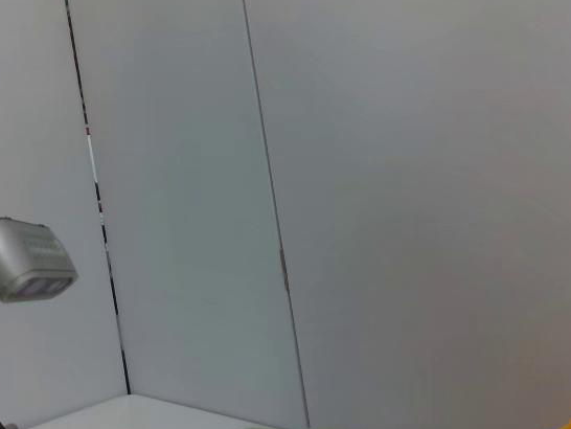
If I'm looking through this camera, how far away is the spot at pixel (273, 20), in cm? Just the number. 65.7
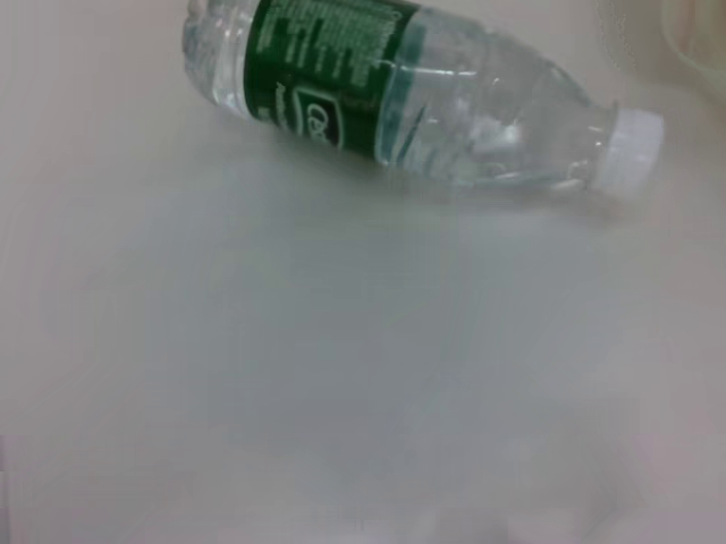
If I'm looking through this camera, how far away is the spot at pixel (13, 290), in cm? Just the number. 26.4
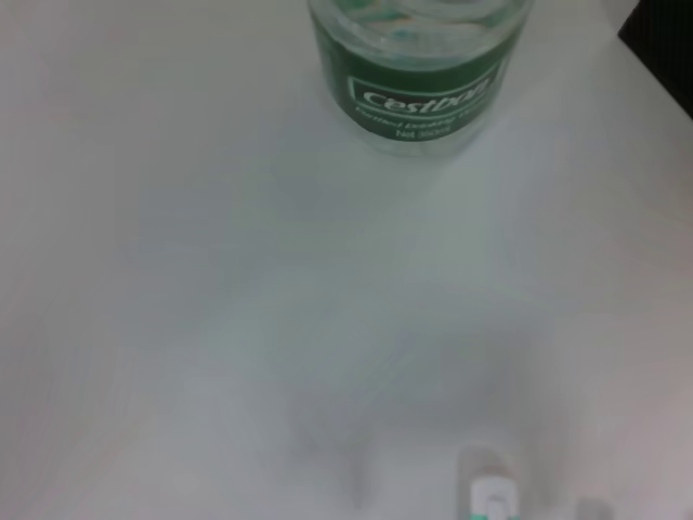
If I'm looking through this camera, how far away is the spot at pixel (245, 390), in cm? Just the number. 22.7
